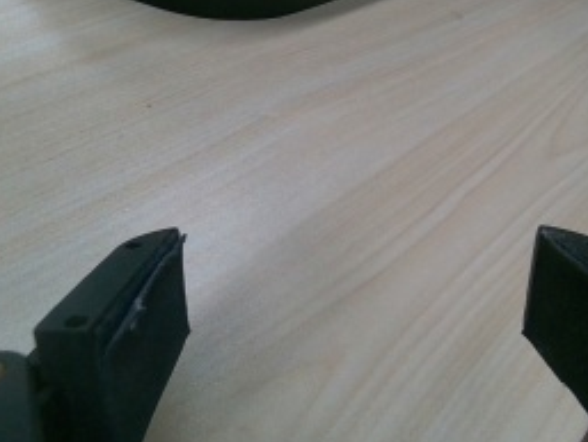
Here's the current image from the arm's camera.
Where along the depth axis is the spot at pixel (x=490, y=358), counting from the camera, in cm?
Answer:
15.3 cm
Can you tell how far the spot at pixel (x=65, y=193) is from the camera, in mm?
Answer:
136 mm
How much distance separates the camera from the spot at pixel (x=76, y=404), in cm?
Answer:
6.6 cm
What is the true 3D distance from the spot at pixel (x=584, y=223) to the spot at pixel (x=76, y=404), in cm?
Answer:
19.7 cm
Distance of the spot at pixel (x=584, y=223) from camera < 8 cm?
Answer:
nope
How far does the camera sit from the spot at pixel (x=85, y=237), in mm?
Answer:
132 mm
